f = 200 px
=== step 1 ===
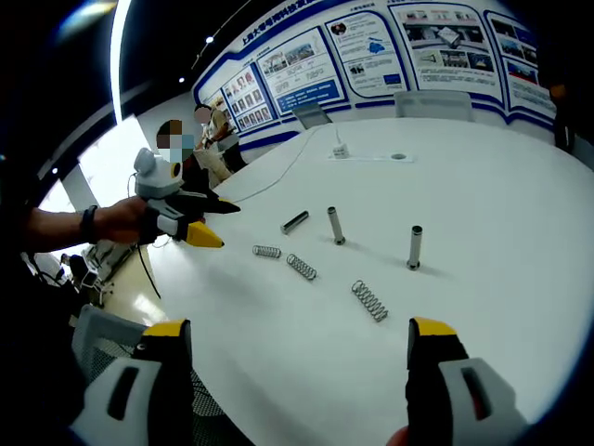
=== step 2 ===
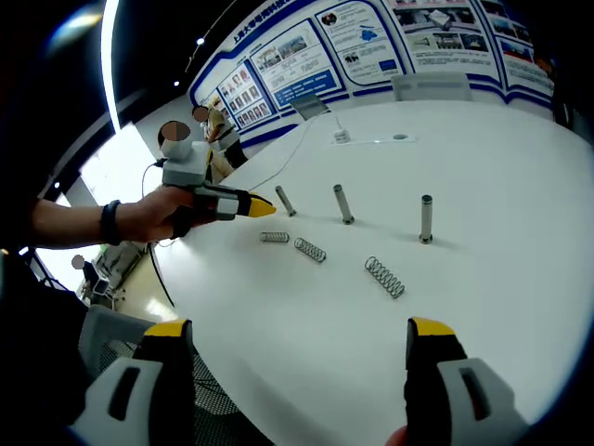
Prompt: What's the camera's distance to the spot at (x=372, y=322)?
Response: The camera sees the spot at (x=372, y=322) at a depth of 15.7 cm.

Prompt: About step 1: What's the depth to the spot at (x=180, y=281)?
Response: The distance from the camera to the spot at (x=180, y=281) is 34.4 cm.

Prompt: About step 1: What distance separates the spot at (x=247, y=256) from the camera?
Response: The camera sees the spot at (x=247, y=256) at a depth of 33.1 cm.

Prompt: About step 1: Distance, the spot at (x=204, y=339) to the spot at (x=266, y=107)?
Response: The spot at (x=204, y=339) and the spot at (x=266, y=107) are 322.2 cm apart.

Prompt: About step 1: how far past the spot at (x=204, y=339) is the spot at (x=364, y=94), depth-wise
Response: Behind the spot at (x=204, y=339), at a greater camera distance, sits the spot at (x=364, y=94), by 149.3 cm.

